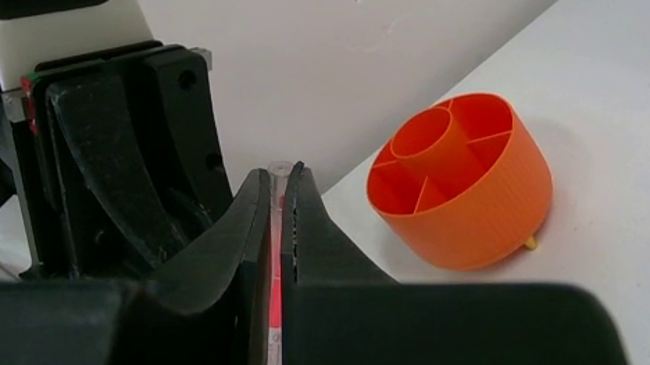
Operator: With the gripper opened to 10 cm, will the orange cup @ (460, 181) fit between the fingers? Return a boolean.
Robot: false
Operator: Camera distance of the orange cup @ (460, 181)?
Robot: 457 mm
